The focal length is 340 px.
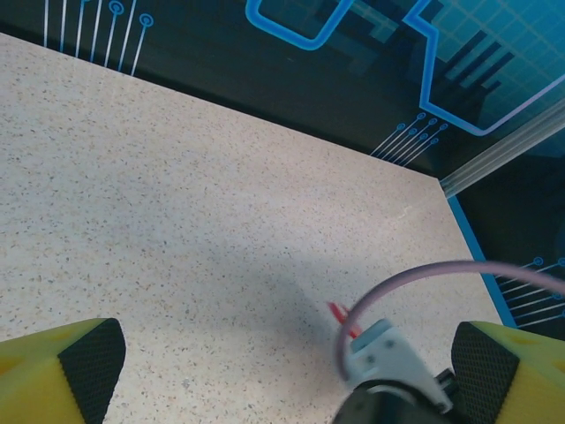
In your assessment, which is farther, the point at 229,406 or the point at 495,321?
the point at 495,321

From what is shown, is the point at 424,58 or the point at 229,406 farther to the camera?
the point at 424,58

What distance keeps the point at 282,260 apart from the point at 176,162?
19.9 centimetres

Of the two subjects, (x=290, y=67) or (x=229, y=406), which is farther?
(x=290, y=67)

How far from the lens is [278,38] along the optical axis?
1.670 feet

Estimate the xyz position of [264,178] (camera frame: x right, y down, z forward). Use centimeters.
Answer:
(-2.8, -5.1, 54.2)

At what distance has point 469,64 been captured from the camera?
0.599m

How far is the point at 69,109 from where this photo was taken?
425mm

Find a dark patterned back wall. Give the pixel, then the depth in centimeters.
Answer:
(265,52), 52.5 centimeters

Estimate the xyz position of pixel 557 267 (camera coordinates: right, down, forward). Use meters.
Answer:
(0.560, 0.113, 0.691)

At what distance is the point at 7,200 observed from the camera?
337 millimetres

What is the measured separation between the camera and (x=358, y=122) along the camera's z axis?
0.681m

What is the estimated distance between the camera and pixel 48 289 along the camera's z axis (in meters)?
0.316

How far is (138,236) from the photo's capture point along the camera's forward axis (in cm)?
38.8

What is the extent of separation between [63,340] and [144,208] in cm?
35.3

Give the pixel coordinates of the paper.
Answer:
(339, 315)

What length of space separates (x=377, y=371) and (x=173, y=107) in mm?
449

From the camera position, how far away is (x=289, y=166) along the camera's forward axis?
589mm

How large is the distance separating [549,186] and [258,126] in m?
0.631
